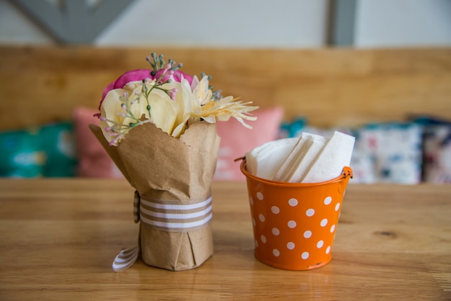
(1) How long would a straight line from the orange polka dot bucket at 295,220 to the flower bouquet at 166,157 be? [centimetres] Roughly is fine. Say it as you would aloud.
Solution: Fourteen centimetres.
(2) the depth at the flower bouquet? [centimetres] Roughly is fine. Say it as you would aloud.
Solution: Sixty-three centimetres.
(3) How far from the camera would you say the brown kraft paper wrapping is? [centimetres] Roughly is fine. Say it as you would aloud.
Solution: Sixty-four centimetres.
